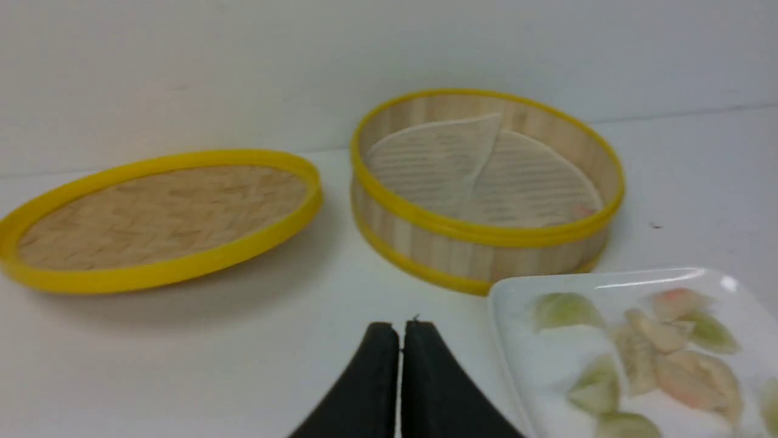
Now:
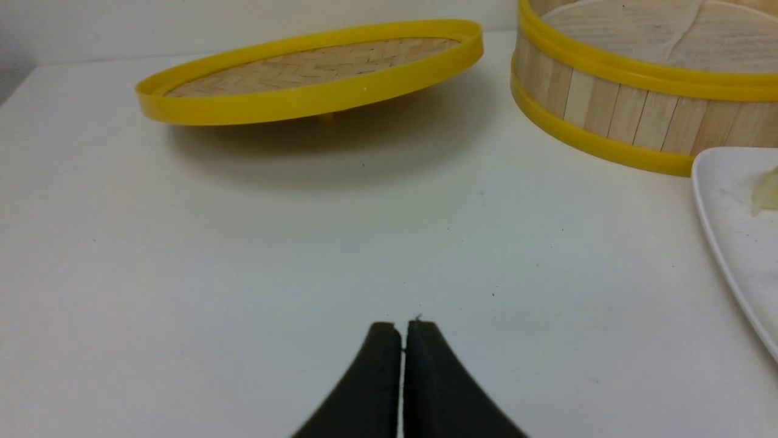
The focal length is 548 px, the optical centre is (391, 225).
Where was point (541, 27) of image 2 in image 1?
[370, 177]
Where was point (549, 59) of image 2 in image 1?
[378, 203]
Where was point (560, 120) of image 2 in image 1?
[392, 250]
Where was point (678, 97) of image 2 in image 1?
[473, 244]
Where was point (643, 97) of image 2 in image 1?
[449, 241]
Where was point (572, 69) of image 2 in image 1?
[395, 215]
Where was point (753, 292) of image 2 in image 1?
[529, 403]
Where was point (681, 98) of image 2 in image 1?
[475, 244]
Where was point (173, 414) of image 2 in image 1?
out of view
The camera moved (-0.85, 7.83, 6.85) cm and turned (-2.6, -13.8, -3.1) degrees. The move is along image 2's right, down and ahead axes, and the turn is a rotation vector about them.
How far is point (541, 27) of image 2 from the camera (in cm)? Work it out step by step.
Same point in image 1: (370, 177)
Lens distortion: small
Corrected for the turn = (370, 177) rotated by (2.6, 13.8, 3.1) degrees = (507, 153)
Parallax in y = 153 - 27 = 126 px
Pixels from centre = 153 - 225 = -72 px
Depth = (focal length × move down - pixels from centre × move ahead) / parallax = (548 × 7.83 - (-72) × 6.85) / 126 = (4290.84 - (-493.2)) / 126 = 4784.04 / 126 = 38.0 cm
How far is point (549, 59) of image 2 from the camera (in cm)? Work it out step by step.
Same point in image 1: (378, 203)
Lens distortion: small
Corrected for the turn = (378, 203) rotated by (2.6, 13.8, 3.1) degrees = (514, 180)
Parallax in y = 180 - 59 = 121 px
Pixels from centre = 180 - 225 = -45 px
Depth = (focal length × move down - pixels from centre × move ahead) / parallax = (548 × 7.83 - (-45) × 6.85) / 121 = (4290.84 - (-308.25)) / 121 = 4599.09 / 121 = 38.0 cm
